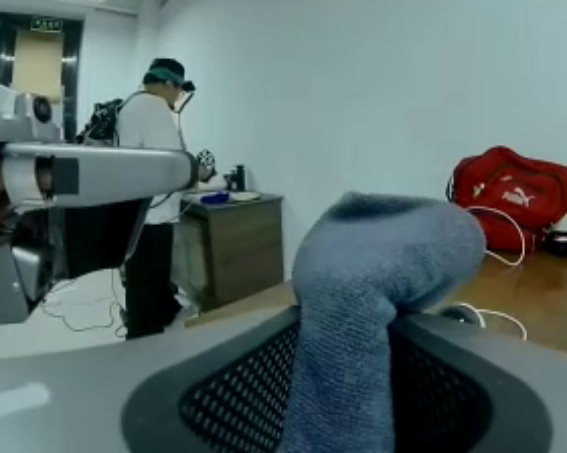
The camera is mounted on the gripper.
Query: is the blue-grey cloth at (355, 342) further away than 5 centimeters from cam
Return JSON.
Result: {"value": true}
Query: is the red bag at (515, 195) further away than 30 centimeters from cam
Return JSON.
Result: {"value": true}
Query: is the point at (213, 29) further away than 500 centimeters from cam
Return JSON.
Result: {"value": false}
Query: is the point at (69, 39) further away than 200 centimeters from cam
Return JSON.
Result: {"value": true}
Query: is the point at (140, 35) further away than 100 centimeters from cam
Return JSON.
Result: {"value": true}
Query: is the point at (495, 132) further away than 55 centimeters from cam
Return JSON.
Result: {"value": true}
